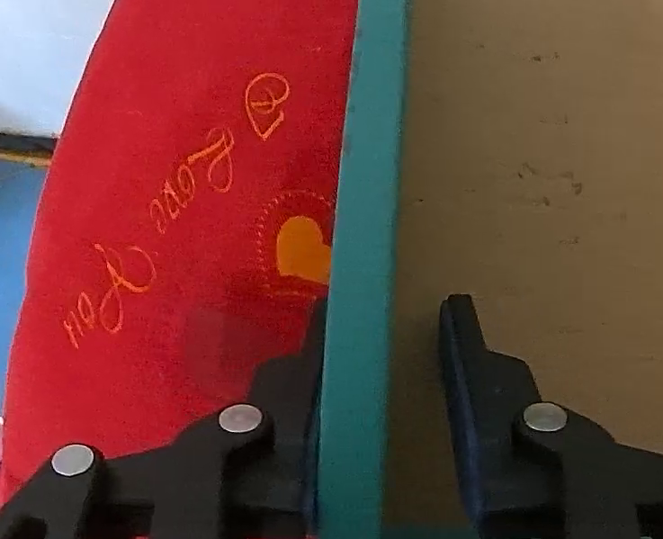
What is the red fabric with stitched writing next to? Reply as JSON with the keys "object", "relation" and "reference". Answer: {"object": "red fabric", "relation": "next to", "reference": "teal strip"}
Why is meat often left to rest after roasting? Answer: So it keeps more of its juices
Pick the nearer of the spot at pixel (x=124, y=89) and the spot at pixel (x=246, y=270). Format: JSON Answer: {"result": "spot at pixel (x=246, y=270)"}
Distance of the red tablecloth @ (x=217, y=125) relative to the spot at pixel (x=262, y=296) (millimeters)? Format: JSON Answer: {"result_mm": 55}
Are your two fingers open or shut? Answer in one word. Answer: Open
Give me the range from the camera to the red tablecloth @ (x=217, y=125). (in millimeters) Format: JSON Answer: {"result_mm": 162}
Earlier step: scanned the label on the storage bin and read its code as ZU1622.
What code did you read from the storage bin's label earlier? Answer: The code on the storage bin's label was ZU1622.
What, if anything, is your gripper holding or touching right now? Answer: My gripper isn't clearly holding anything, but its fingers are on either side of a teal strip, with the left one right up against it.
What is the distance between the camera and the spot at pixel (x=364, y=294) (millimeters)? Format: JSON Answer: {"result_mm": 85}
